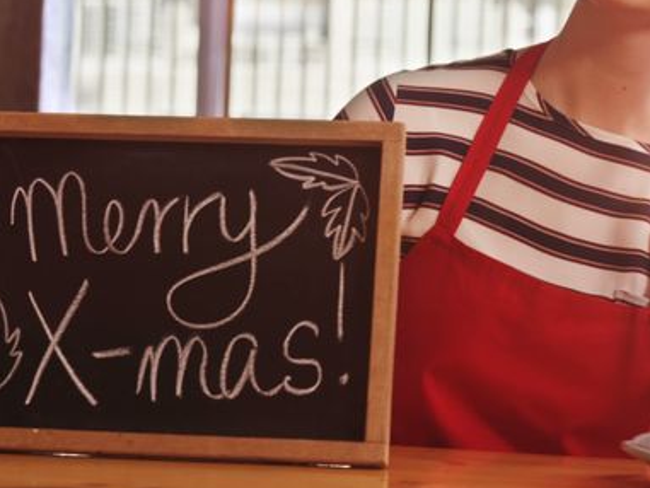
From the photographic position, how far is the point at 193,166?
1317mm

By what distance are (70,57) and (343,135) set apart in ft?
12.1

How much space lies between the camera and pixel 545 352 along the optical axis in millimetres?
1829

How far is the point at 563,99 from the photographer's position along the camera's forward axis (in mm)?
1937

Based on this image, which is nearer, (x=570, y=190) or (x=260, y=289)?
(x=260, y=289)

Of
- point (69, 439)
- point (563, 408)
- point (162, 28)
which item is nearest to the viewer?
point (69, 439)

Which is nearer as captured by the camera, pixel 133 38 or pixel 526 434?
pixel 526 434

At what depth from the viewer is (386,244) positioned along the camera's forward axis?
1274mm

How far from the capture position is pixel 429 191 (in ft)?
6.18

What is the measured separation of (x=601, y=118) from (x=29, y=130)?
0.84 meters

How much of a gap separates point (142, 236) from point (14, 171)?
0.41 ft

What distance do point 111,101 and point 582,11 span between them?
10.8 feet

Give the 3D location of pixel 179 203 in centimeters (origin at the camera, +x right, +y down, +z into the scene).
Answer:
(-12, -3, 131)

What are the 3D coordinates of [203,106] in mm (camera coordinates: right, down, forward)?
(-381, -432, 4949)

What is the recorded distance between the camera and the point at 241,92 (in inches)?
197

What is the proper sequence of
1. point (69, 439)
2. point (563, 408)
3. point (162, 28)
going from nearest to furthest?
point (69, 439) < point (563, 408) < point (162, 28)

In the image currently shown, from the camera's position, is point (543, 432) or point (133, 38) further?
point (133, 38)

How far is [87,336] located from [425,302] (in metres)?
0.64

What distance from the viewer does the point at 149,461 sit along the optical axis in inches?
49.0

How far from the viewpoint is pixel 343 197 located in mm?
1295

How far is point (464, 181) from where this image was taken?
189 cm

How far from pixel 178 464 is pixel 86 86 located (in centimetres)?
385

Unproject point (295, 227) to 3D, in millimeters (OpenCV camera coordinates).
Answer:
(-24, -13, 1298)
